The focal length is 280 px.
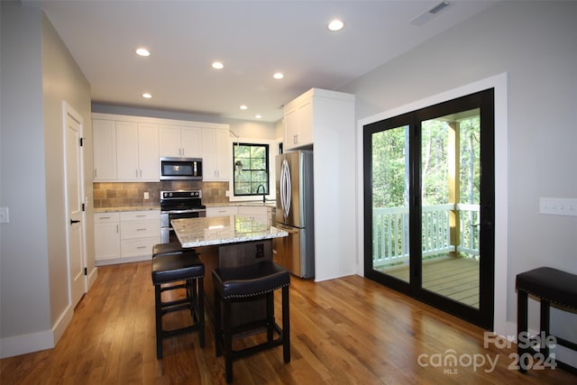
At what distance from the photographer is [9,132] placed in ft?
6.88

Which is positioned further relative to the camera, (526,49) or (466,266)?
(466,266)

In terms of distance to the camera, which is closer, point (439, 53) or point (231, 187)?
point (439, 53)

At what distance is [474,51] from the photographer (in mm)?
2398

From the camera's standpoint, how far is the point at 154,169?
4953 mm

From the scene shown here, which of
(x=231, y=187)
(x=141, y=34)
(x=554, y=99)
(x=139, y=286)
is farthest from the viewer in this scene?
(x=231, y=187)

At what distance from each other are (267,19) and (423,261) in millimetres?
2864

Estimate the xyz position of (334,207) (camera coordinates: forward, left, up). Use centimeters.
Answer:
(372, -61, -21)

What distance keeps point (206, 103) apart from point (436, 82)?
11.7ft

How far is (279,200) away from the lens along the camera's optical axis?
13.3ft

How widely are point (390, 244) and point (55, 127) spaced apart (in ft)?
12.3

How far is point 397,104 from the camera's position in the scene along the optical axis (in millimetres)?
3182

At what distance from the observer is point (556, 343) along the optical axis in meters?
1.86

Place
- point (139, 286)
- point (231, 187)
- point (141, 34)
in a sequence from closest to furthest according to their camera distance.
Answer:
point (141, 34) < point (139, 286) < point (231, 187)

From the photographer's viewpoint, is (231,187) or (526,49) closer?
(526,49)

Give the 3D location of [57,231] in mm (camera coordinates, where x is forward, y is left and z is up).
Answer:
(2424, 2034, -341)

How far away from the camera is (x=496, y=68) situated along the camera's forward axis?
2.25 metres

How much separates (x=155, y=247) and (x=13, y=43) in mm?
1956

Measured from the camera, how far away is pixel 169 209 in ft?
15.8

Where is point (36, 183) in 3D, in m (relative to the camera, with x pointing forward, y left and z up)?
(2.17, 1.98, 0.07)

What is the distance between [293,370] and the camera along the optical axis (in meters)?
1.89

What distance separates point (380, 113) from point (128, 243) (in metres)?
4.31

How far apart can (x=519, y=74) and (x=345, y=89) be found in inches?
85.2
